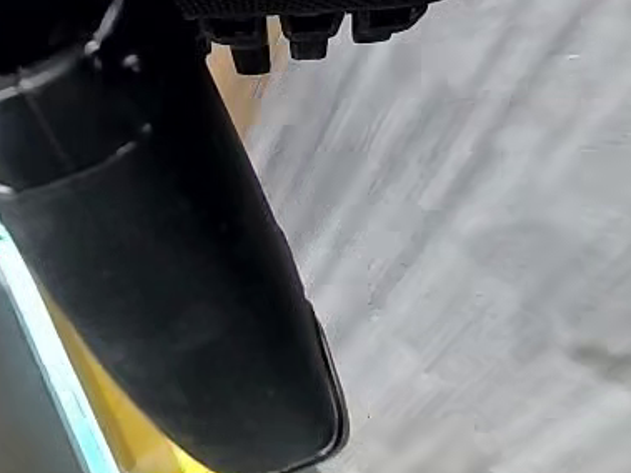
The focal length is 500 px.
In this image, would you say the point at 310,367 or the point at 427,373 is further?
the point at 427,373

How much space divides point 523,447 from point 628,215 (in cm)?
32.7

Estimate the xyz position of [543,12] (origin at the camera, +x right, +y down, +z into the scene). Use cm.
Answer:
(26.7, -26.5, 60.5)

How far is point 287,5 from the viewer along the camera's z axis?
0.071m

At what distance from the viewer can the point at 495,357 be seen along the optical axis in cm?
71.9

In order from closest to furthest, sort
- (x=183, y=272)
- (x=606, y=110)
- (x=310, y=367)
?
(x=183, y=272), (x=310, y=367), (x=606, y=110)

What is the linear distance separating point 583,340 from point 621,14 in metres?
0.368

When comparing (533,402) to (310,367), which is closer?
(310,367)

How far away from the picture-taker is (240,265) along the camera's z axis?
0.076 metres

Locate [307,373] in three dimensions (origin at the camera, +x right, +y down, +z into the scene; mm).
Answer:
(-2, 25, 96)

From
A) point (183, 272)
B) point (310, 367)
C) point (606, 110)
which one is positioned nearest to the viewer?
point (183, 272)

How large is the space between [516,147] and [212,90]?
25.52 inches

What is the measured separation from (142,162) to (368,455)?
92.1 centimetres

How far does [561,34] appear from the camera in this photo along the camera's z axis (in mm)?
597

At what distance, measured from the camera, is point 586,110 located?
594 millimetres

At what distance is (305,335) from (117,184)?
1.88 inches

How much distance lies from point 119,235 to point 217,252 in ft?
0.047

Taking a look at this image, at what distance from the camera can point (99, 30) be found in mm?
51

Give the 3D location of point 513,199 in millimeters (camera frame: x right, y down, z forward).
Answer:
(249, -50, 667)

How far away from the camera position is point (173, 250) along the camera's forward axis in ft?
0.222

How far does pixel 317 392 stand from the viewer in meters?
0.100

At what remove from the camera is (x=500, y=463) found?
0.736m

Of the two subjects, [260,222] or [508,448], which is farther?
[508,448]
